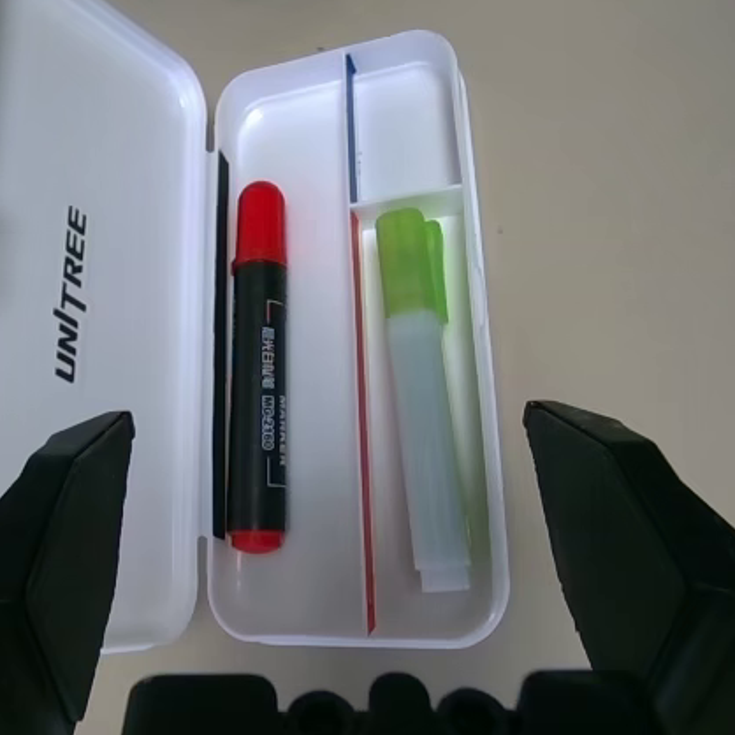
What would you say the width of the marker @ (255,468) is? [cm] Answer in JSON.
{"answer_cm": 1.6}

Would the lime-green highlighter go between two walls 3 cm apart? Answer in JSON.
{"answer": true}

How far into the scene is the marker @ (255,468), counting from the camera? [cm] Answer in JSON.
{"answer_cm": 20.3}

